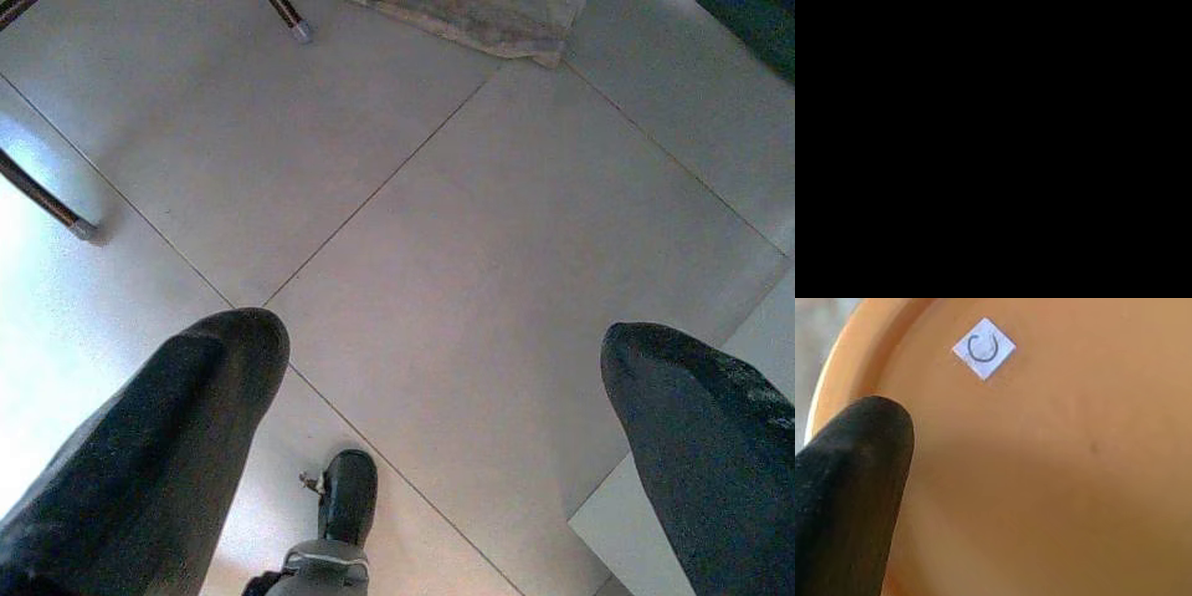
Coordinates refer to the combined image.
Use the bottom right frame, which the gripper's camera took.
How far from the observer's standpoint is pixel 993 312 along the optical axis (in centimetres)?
11.4

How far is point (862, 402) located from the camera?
0.335ft

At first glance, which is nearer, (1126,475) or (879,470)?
(879,470)

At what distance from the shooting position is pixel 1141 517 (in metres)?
0.105

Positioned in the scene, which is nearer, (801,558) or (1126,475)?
(801,558)

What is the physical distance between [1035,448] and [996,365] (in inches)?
0.80

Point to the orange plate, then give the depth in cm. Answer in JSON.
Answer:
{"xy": [1103, 448], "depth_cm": 10.8}

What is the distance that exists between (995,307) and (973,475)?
0.122 ft

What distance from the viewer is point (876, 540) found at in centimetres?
8.5

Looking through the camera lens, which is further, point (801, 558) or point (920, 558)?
point (920, 558)

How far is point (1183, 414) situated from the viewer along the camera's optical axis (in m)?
0.106

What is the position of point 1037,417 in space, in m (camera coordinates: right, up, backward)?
(0.010, 0.006, -0.111)

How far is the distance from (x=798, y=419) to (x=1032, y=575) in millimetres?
86

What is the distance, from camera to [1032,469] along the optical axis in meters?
0.109

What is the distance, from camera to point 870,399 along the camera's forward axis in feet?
0.344

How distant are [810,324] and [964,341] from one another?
0.068 metres

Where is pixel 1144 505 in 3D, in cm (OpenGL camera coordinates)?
(3.1, -1.2, -10.5)

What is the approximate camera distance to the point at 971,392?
11.3 centimetres
